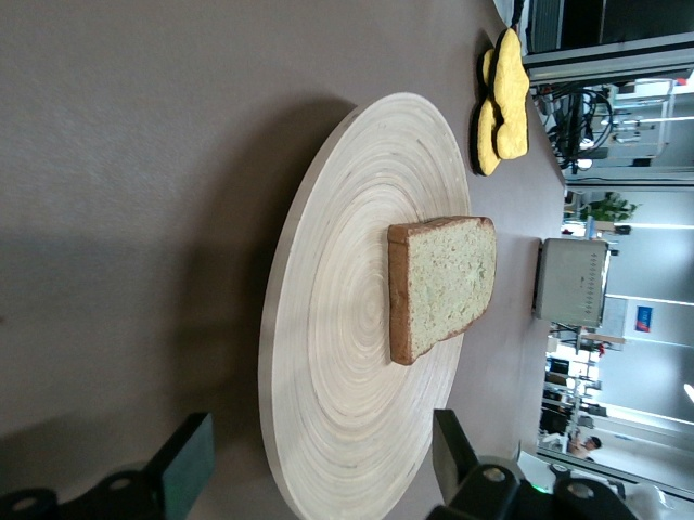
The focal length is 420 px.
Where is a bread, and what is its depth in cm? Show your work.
Location: (445, 285)
Edges: (441, 218), (443, 340)
Apparent size = √((443 − 441)² + (340 − 218)²) = 122 px
Physical size ≈ 11.0 cm
Distance from the camera = focal length × physical size ÷ apparent size = 420 × 11.0 ÷ 122 = 37.9 cm
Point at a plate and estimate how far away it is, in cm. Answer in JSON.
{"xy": [347, 358], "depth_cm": 29.6}
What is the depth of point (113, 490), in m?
0.104
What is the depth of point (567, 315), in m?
1.180
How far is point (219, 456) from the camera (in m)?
0.212
